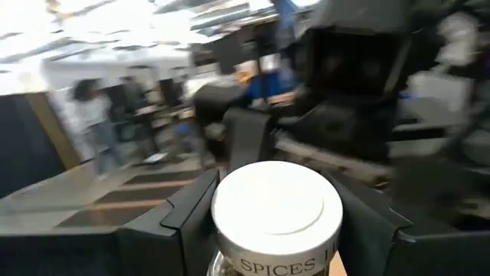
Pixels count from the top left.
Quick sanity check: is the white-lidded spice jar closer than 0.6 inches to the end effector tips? no
